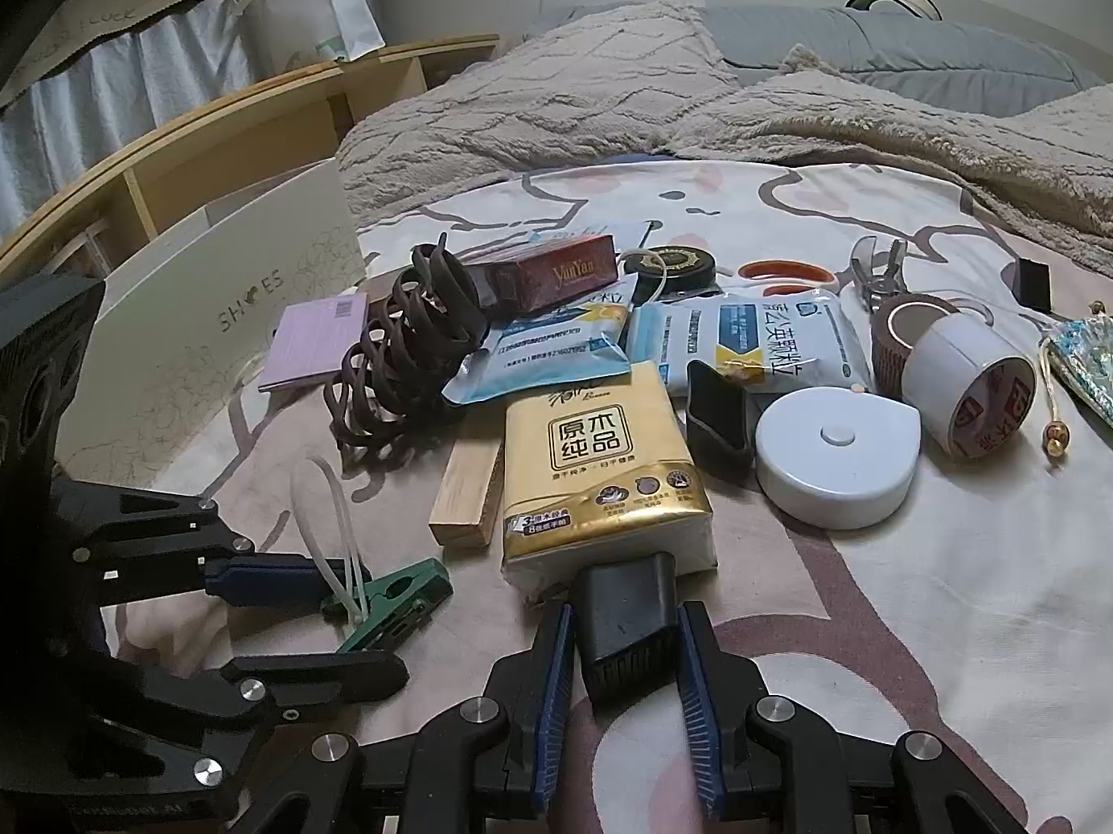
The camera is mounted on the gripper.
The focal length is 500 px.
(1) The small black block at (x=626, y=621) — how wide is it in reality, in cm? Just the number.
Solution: 2.3
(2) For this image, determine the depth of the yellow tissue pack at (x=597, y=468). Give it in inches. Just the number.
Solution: 5.0
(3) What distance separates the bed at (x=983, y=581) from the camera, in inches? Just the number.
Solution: 4.3
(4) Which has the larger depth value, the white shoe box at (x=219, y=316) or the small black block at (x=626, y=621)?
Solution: white shoe box
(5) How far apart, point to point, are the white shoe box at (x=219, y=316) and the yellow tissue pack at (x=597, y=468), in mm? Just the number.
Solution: 310
